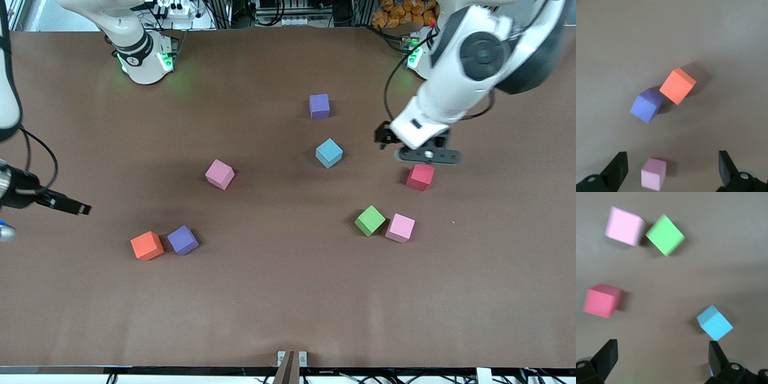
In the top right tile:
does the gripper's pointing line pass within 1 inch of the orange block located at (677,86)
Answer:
No.
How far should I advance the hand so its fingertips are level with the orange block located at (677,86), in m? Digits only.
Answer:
0.211
